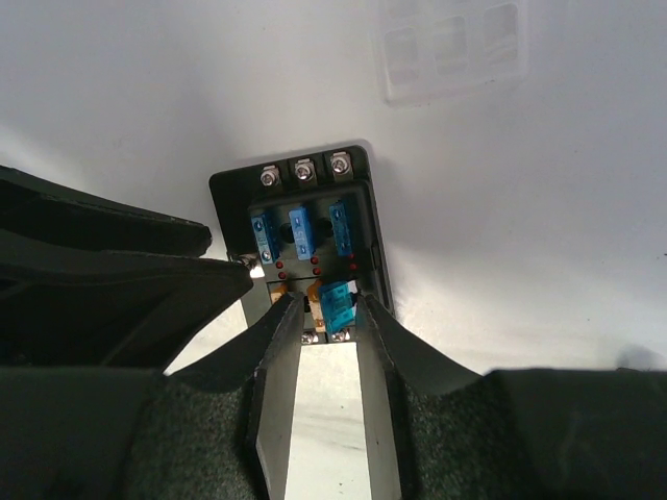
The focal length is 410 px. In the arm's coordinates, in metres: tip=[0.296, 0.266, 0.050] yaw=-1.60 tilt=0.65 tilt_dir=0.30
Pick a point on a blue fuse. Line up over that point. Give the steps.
Blue fuse: pixel (302, 231)
Spot straight below the gripper: (328, 292)
Offset right in the image: about -0.009 m
Offset up in the image: about 0.024 m
Image right, in the arm's axes = (cos(yaw), sin(yaw)) = (cos(-1.60), sin(-1.60)) = (-0.029, -1.000)
Image up, in the arm's axes = (-sin(yaw), cos(yaw)) = (1.000, -0.029)
Move = offset right * image right + offset up * image up = -0.009 * (-0.029, -1.000) + 0.024 * (1.000, -0.029) = (0.024, 0.008) m
New position = tip + move = (0.296, 0.266) + (0.024, 0.008) = (0.320, 0.274) m
Length of the move = sqrt(0.024^2 + 0.008^2) = 0.025 m
Lined up before moving (within 0.02 m)? 0.025 >= 0.02, so no
